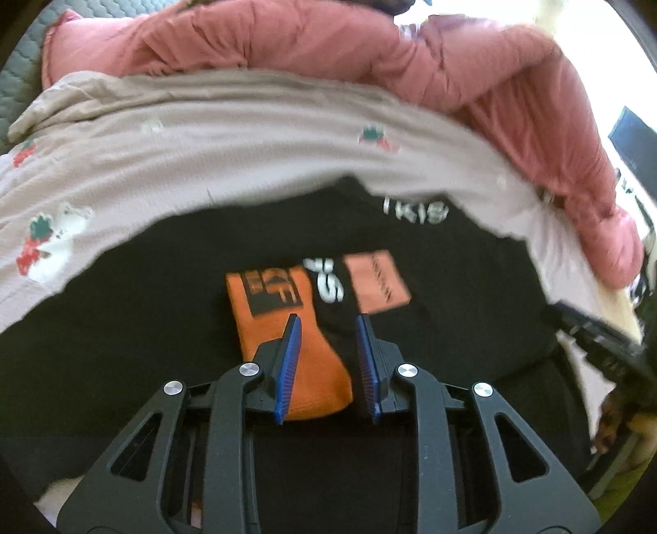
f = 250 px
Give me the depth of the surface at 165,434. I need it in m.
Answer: 0.045 meters
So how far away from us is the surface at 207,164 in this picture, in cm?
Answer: 20.9 centimeters
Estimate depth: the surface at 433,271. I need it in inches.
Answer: 8.1 inches
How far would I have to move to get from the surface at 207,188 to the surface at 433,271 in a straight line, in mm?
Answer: 209 millimeters
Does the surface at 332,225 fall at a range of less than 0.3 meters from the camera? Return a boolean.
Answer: true
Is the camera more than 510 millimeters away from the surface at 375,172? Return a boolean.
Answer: false
